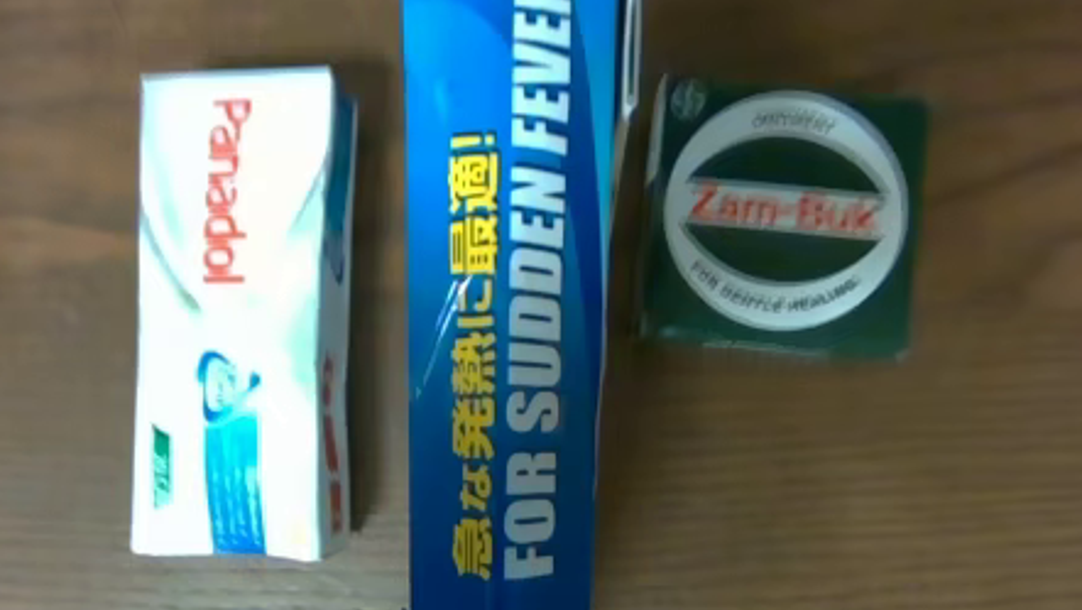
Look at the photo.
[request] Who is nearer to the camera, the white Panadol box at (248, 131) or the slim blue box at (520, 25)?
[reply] The slim blue box
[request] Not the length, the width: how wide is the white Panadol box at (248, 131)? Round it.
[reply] 2 inches
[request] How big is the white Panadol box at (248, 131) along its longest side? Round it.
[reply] 5 inches
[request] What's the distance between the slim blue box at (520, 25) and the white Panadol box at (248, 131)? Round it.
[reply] 5 inches
